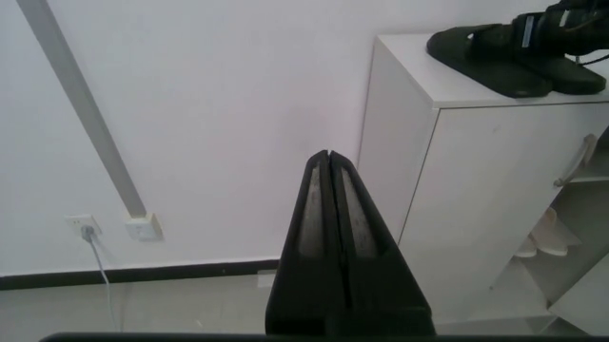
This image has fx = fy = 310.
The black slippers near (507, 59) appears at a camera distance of 384 mm.
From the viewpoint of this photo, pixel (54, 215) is 725 mm away.
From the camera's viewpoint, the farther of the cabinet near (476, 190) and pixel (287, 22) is pixel (287, 22).
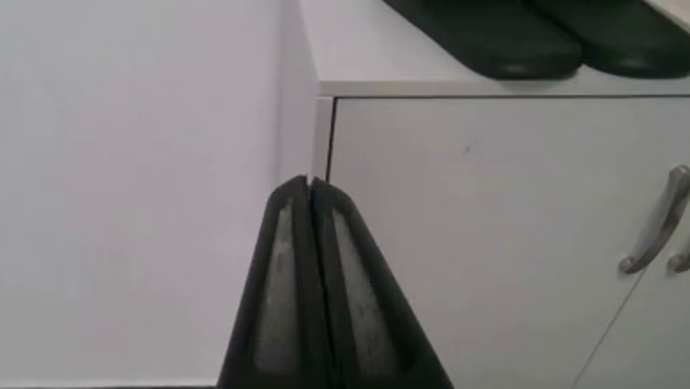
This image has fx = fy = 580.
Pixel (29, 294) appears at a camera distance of 680 mm.
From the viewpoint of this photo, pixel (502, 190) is 353 mm away.
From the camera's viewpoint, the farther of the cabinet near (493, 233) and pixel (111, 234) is pixel (111, 234).
